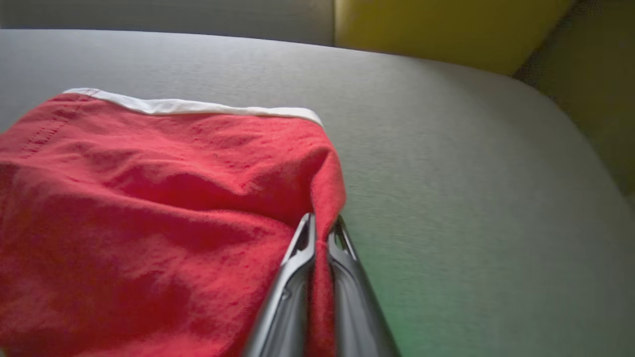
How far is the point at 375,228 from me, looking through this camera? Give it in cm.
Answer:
~16.5 centimetres
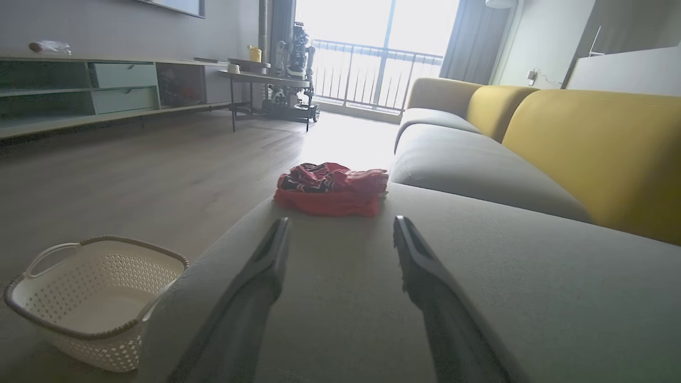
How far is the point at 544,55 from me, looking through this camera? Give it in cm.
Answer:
~183.0 centimetres
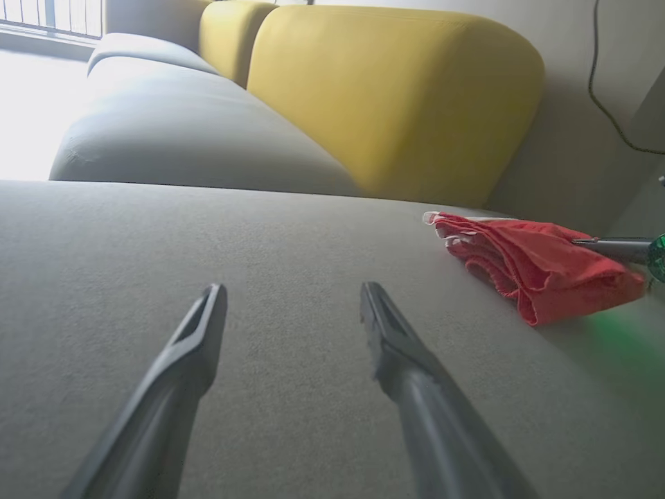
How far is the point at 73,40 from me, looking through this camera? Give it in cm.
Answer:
~241.8 centimetres
